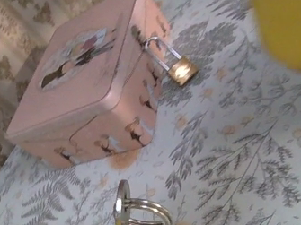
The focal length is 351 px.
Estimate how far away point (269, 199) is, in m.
0.280
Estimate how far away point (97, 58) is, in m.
0.424
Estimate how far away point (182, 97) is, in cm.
42.2
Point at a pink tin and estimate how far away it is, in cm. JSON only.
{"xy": [92, 87], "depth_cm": 38.8}
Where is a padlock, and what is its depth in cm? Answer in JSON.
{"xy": [181, 70], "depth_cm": 42.5}
